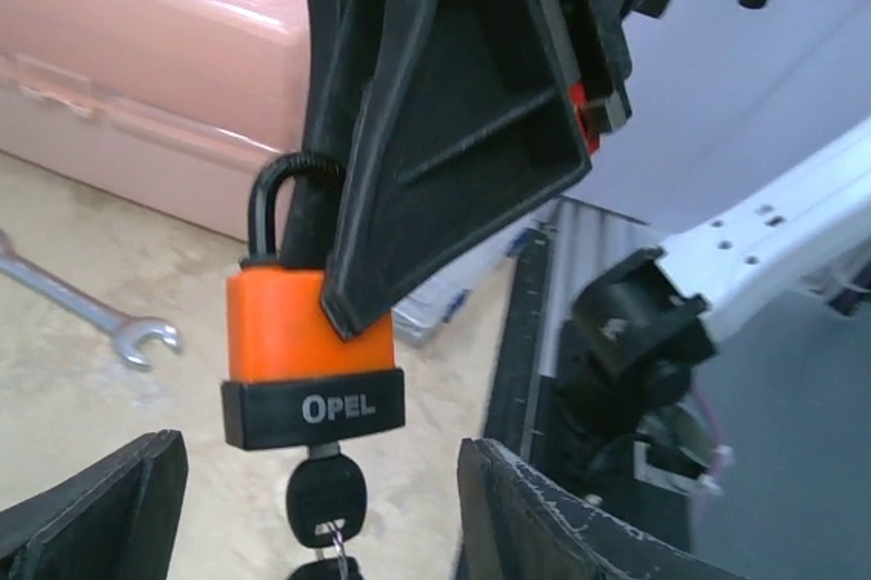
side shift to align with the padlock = Left by 0.2 cm.
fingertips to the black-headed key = 1.9 cm.
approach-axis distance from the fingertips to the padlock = 2.3 cm.
